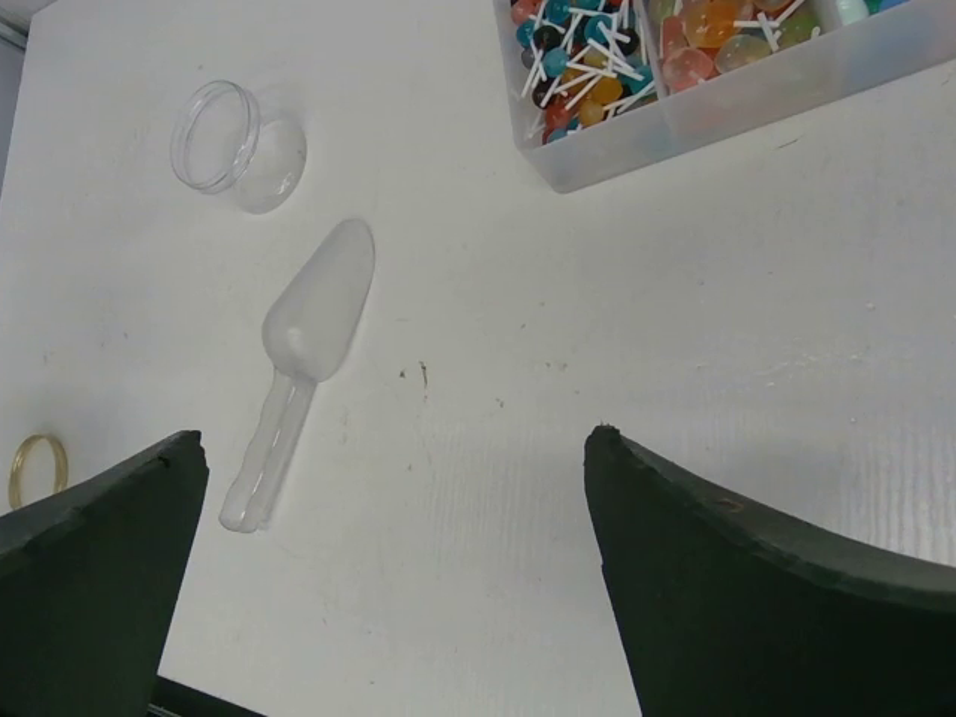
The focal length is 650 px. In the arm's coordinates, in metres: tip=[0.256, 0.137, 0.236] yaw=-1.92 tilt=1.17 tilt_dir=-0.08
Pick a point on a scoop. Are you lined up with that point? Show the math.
Scoop: pixel (311, 320)
Where the gripper would land if lowered straight down: (631, 474)
Gap right in the image ≈ -0.199 m
Gap up in the image ≈ 0.108 m
Image right, in the arm's axes = (cos(yaw), sin(yaw)) = (cos(-1.92), sin(-1.92)) = (-0.342, -0.940)
Image up, in the arm's axes = (-sin(yaw), cos(yaw)) = (0.940, -0.342)
Move = gap right · image right + gap up · image up = -0.199 · (-0.342, -0.940) + 0.108 · (0.940, -0.342) = (0.170, 0.150) m
Target = tip + move = (0.256, 0.137) + (0.170, 0.150) = (0.426, 0.287) m
Distance to move = √(0.170² + 0.150²) = 0.227 m
Lined up (within 0.02 m)? 0.227 ≥ 0.02, so no
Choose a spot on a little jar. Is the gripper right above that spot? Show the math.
Little jar: pixel (259, 168)
Where the gripper would land if lowered straight down: (631, 474)
Gap right in the image ≈ -0.276 m
Gap up in the image ≈ 0.255 m
Image right, in the arm's axes = (cos(yaw), sin(yaw)) = (cos(-1.92), sin(-1.92)) = (-0.342, -0.940)
Image up, in the arm's axes = (-sin(yaw), cos(yaw)) = (0.940, -0.342)
Move = gap right · image right + gap up · image up = -0.276 · (-0.342, -0.940) + 0.255 · (0.940, -0.342) = (0.334, 0.172) m
Target = tip + move = (0.256, 0.137) + (0.334, 0.172) = (0.590, 0.309) m
Distance to move = √(0.334² + 0.172²) = 0.376 m
Lined up (within 0.02 m)? 0.376 ≥ 0.02, so no
